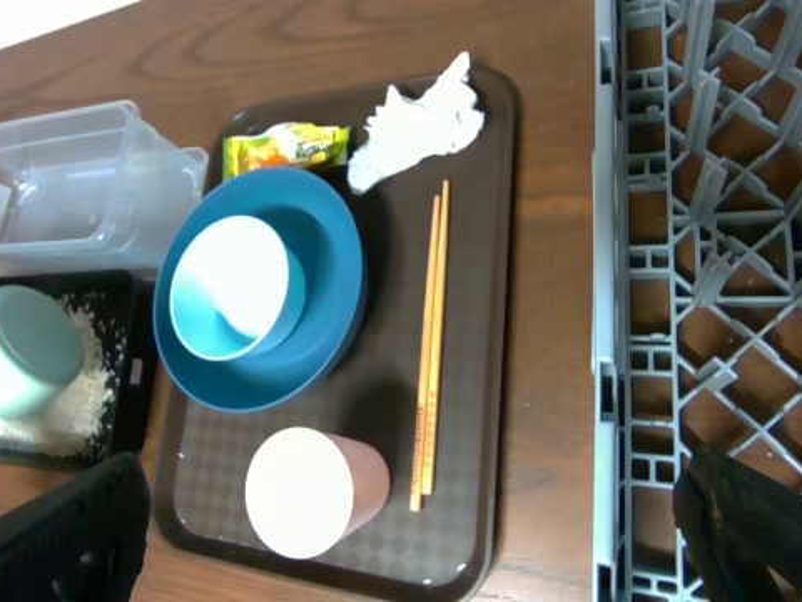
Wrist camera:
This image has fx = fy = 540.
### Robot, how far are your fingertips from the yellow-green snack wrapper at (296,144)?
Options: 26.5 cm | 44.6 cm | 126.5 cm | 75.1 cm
44.6 cm

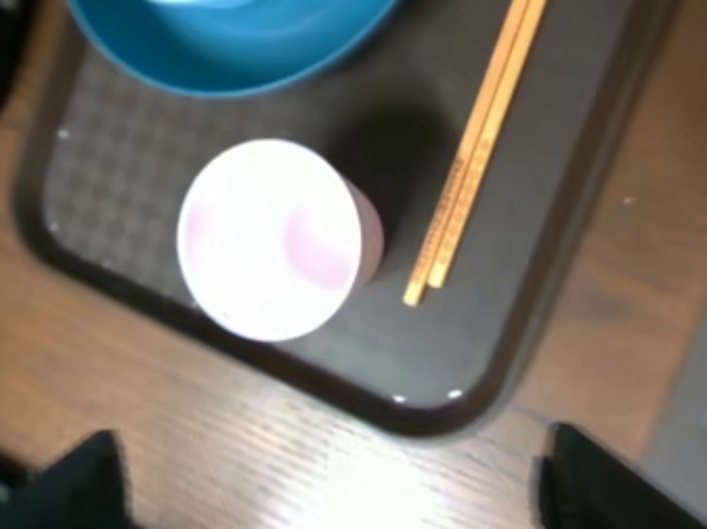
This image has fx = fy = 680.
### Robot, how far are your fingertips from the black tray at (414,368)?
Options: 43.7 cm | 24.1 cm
24.1 cm

